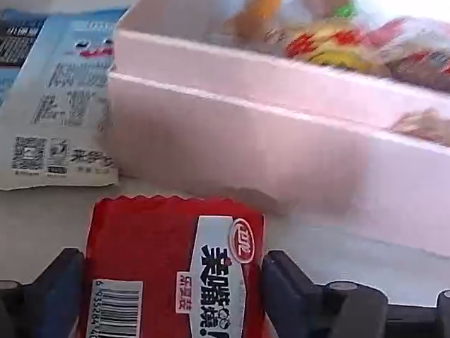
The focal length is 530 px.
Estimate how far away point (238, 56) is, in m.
0.157
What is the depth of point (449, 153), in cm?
14.8
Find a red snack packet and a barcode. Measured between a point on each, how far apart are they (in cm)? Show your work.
Red snack packet: at (173, 331), depth: about 10.9 cm
Barcode: at (114, 302), depth: about 11.4 cm
Gap across the image: about 1.4 cm
Depth gap = 11.4 - 10.9 = 0.5 cm
Total distance = sqrt(gap across the image^2 + depth gap^2) = sqrt(1.4^2 + 0.5^2) = 1.5 cm
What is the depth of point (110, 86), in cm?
18.2
